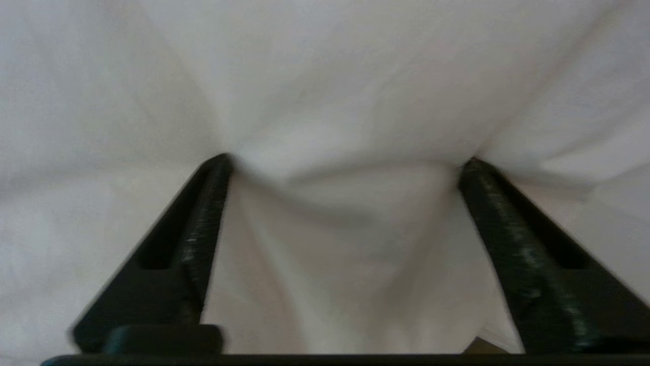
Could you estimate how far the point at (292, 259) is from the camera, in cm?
About 14.3 cm.

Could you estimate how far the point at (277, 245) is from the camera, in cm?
About 14.3 cm.

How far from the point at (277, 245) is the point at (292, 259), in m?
About 0.009 m.

